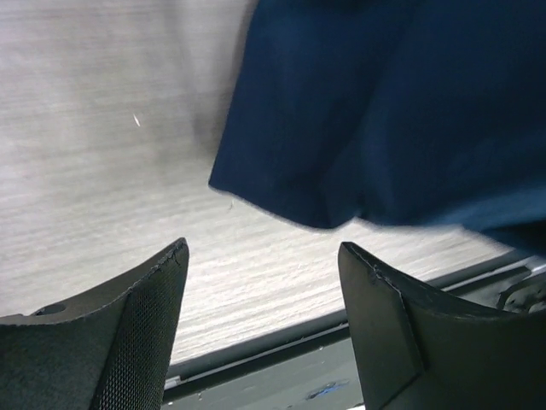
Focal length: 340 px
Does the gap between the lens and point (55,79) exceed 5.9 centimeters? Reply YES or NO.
YES.
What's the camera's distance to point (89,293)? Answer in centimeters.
~8.8 centimeters.
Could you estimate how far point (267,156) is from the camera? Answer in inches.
~6.9 inches.
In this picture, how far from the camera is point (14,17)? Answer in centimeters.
~13.3 centimeters.
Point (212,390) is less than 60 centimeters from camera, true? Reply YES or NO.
YES.
